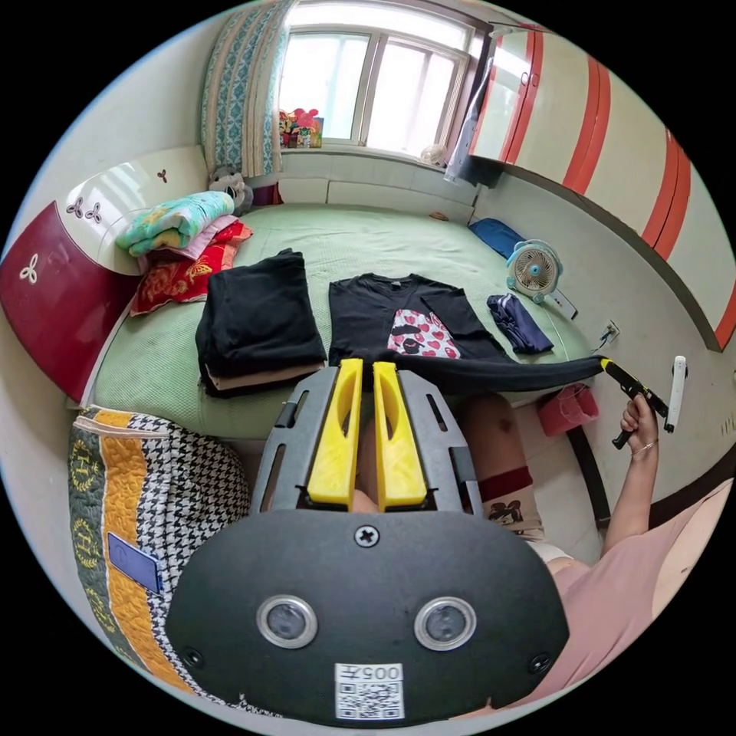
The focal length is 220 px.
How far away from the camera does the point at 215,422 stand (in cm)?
49.3

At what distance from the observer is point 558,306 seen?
1.19 meters

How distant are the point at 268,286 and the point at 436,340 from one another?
58.6cm

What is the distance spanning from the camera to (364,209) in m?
1.63

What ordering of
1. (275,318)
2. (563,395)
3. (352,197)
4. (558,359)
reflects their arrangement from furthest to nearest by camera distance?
(352,197)
(563,395)
(558,359)
(275,318)

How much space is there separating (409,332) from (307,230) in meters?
1.05

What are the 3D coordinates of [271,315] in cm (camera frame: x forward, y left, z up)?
(53.0, 27.6, 15.7)

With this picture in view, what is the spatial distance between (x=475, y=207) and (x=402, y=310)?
215.1 cm

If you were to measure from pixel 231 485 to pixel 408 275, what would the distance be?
3.829 feet

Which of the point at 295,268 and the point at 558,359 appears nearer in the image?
the point at 295,268

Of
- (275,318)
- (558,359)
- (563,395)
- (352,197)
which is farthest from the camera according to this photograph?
(352,197)

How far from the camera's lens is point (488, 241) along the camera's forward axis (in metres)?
1.62

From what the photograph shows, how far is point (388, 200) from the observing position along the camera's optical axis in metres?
1.71

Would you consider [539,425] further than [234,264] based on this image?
Yes

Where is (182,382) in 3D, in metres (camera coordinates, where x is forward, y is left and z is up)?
(0.488, 0.567, -0.026)

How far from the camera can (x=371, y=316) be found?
770 mm

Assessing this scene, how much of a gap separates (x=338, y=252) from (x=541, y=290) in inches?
48.80

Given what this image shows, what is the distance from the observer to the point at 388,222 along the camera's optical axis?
1.48 m

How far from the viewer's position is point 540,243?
92.8 centimetres

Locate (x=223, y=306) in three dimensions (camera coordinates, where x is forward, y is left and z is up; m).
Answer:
(0.462, 0.388, 0.174)

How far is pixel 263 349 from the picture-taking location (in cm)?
49.1

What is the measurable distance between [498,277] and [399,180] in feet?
4.52

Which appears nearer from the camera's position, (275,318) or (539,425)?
(275,318)
